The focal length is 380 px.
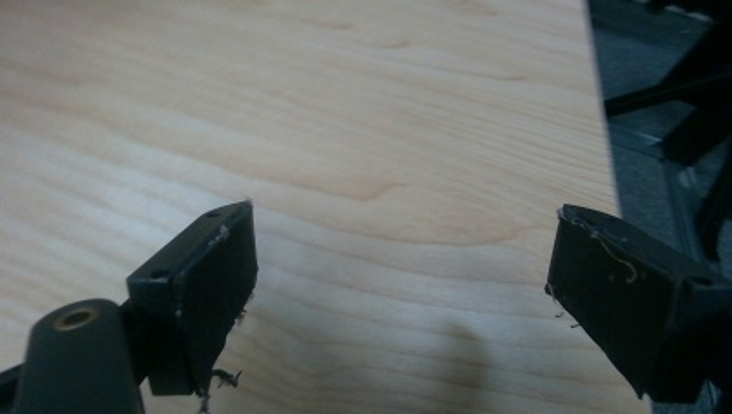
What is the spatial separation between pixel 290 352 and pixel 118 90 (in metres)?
0.128

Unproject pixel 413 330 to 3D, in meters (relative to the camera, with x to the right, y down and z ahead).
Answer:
(0.015, 0.038, 0.115)

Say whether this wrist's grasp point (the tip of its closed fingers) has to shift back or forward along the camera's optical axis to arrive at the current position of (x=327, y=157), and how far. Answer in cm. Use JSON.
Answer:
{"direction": "forward", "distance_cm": 3.6}

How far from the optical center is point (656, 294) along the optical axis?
0.065m

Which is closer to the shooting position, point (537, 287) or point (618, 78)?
point (537, 287)

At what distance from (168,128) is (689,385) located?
16.7cm

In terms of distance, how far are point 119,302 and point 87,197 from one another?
42mm

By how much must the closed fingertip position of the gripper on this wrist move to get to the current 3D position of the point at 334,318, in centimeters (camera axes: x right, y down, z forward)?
(-1.8, 2.7, 0.1)

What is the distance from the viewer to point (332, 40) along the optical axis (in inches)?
7.61

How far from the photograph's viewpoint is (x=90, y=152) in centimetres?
13.3

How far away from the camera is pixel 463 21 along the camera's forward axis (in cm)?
22.5

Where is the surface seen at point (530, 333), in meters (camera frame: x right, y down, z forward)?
(0.053, 0.041, 0.120)

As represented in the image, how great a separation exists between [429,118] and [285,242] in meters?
0.089

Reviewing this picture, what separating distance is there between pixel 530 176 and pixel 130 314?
0.150 meters

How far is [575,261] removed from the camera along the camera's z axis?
8.4cm

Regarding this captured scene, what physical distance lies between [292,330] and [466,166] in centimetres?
9.6

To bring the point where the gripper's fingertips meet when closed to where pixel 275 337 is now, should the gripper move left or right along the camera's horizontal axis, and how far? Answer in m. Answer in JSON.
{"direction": "left", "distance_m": 0.035}

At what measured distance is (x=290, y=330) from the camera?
10.9 centimetres

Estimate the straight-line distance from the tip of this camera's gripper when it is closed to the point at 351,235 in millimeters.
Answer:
23

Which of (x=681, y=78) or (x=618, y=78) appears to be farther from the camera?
(x=618, y=78)

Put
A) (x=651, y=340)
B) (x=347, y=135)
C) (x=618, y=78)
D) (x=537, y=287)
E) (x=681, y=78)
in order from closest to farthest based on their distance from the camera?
(x=651, y=340), (x=537, y=287), (x=347, y=135), (x=681, y=78), (x=618, y=78)

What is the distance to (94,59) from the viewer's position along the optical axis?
0.159 metres

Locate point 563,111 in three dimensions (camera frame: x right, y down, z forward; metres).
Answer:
(0.101, -0.049, 0.191)

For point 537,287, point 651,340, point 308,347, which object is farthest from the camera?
point 537,287

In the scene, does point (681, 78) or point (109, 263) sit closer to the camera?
point (109, 263)

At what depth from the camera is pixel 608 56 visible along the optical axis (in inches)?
54.26

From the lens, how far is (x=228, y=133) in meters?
0.148
